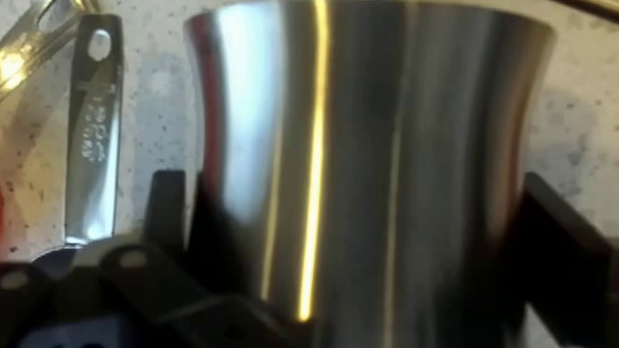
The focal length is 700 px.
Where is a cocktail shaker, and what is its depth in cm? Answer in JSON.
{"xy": [360, 93], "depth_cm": 11.8}
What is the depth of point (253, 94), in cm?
12.6
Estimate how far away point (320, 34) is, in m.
0.12
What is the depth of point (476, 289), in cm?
12.4
